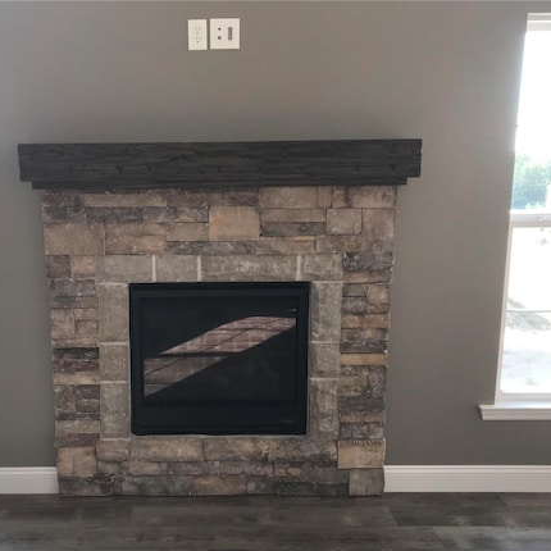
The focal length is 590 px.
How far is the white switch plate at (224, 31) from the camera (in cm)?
242.8
